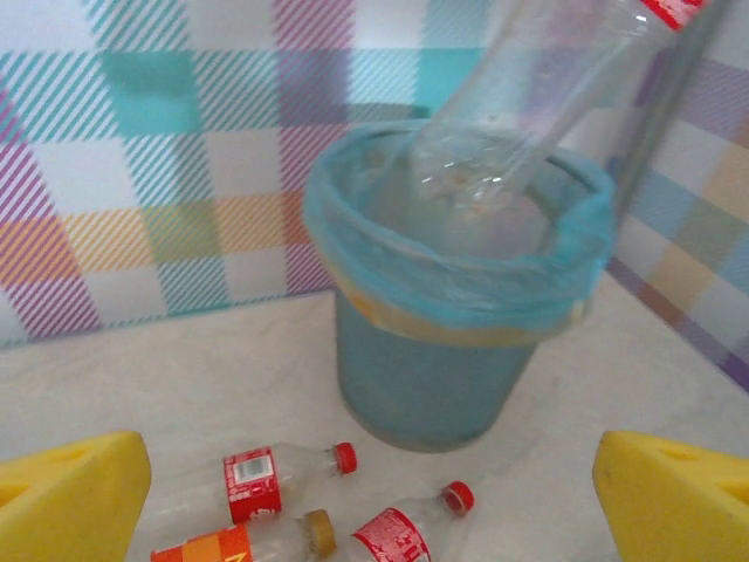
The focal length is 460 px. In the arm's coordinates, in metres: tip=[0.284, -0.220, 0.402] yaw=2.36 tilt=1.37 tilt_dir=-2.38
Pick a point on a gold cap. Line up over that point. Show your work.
Gold cap: pixel (318, 521)
Spot straight below the gripper: below the image
Error right in the image: about -0.011 m
Error up in the image: about 0.143 m
Image right, in the arm's axes = (cos(yaw), sin(yaw)) = (cos(2.36), sin(2.36)) = (-0.710, 0.704)
Image up, in the arm's axes = (-sin(yaw), cos(yaw)) = (-0.704, -0.710)
Move = error right * image right + error up * image up = -0.011 * (-0.710, 0.704) + 0.143 * (-0.704, -0.710) = (-0.093, -0.109) m
New position = tip + move = (0.284, -0.220) + (-0.093, -0.109) = (0.191, -0.329) m
Length of the move = sqrt((-0.093)^2 + (-0.109)^2) = 0.143 m
Lined up to begin with (within 0.02 m)? 0.143 >= 0.02, so no
